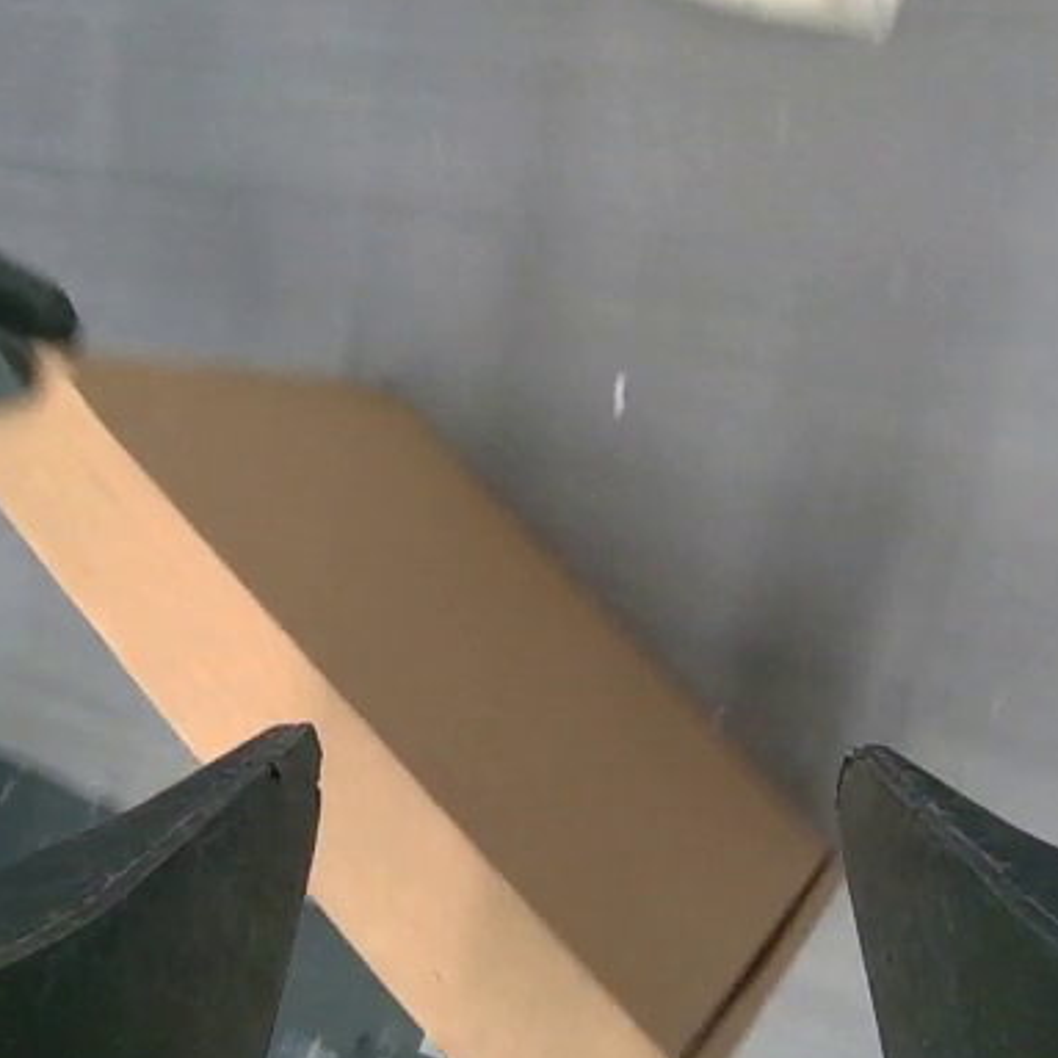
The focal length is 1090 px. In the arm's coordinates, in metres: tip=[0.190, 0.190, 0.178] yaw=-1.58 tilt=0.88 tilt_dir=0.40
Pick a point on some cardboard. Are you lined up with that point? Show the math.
Cardboard: pixel (575, 885)
Going straight down, the gripper lands at: (843, 649)
Gap right in the picture: about -0.025 m
Gap up in the picture: about -0.036 m
Picture right, in the arm's axes = (cos(yaw), sin(yaw)) = (cos(-1.58), sin(-1.58)) = (-0.009, -1.000)
Picture up, in the arm's axes = (-sin(yaw), cos(yaw)) = (1.000, -0.009)
Move = gap right * picture right + gap up * picture up = -0.025 * (-0.009, -1.000) + (-0.036) * (1.000, -0.009) = (-0.036, 0.025) m
Target = tip + move = (0.190, 0.190) + (-0.036, 0.025) = (0.154, 0.215) m
Distance to move = sqrt((-0.036)^2 + 0.025^2) = 0.044 m
Lined up (within 0.02 m)? 0.044 >= 0.02, so no
